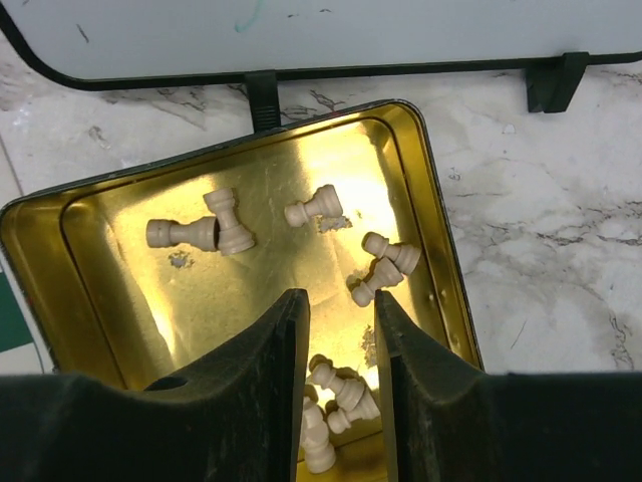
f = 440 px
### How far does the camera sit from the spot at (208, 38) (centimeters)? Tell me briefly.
The spot at (208, 38) has a depth from the camera of 18.0 centimeters.

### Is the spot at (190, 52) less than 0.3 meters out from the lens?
yep

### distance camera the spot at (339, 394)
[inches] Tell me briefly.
Looking through the camera, the spot at (339, 394) is about 9.0 inches away.

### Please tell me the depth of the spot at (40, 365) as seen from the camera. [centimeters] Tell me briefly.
The spot at (40, 365) has a depth from the camera of 22.5 centimeters.

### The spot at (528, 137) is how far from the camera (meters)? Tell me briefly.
The estimated depth of the spot at (528, 137) from the camera is 0.238 meters.

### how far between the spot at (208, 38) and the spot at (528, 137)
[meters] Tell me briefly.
Between the spot at (208, 38) and the spot at (528, 137), the distance is 0.174 meters.

